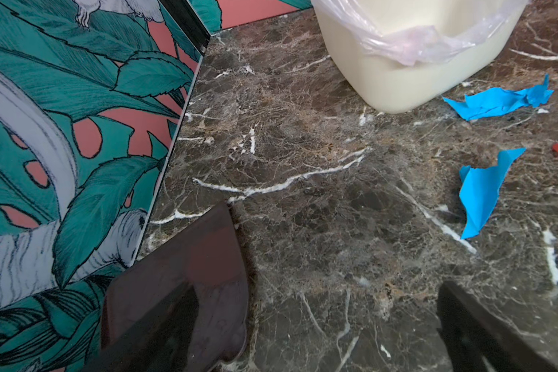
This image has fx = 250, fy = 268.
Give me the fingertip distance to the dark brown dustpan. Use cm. 5.2
